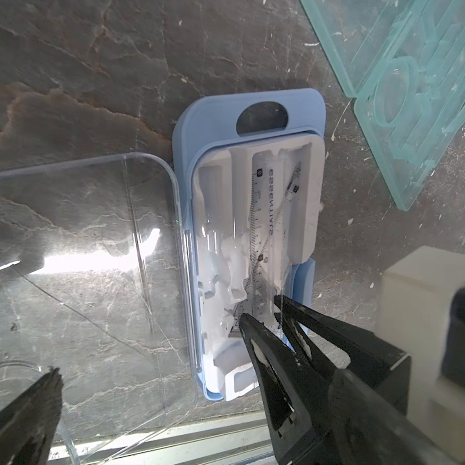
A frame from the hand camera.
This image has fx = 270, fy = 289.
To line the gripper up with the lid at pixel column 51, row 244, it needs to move 0.068 metres left.
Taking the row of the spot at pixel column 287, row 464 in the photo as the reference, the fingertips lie above it.
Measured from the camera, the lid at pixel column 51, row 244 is 0.128 metres away.
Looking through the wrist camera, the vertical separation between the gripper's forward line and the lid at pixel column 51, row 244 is 0.026 metres up.
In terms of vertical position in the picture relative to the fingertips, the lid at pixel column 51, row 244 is further up.
